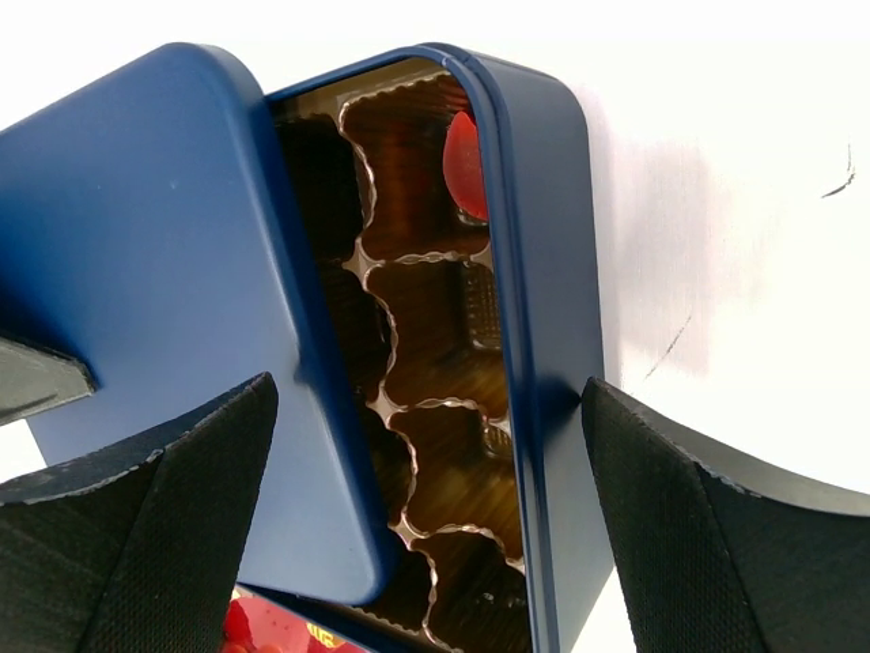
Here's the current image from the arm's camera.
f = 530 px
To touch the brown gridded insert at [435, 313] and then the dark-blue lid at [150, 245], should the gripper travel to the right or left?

Left.

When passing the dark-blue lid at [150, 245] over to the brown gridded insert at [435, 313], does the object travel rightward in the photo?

Yes.

